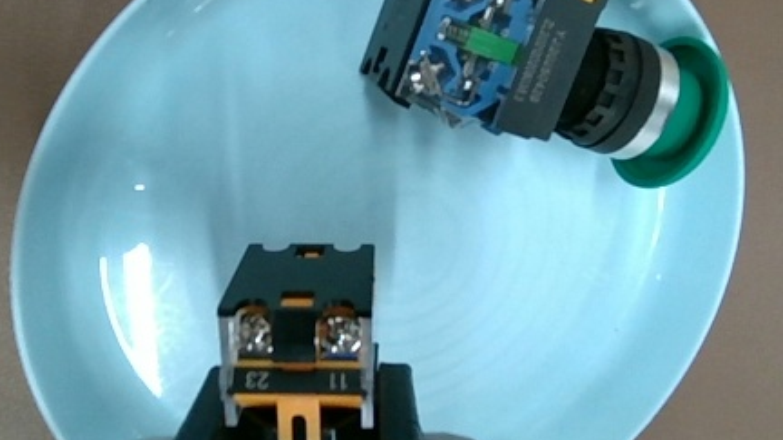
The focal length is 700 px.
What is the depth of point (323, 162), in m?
0.175
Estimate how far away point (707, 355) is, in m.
0.231
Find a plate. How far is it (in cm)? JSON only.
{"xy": [551, 290], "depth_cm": 20.5}
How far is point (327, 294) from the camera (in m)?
0.131
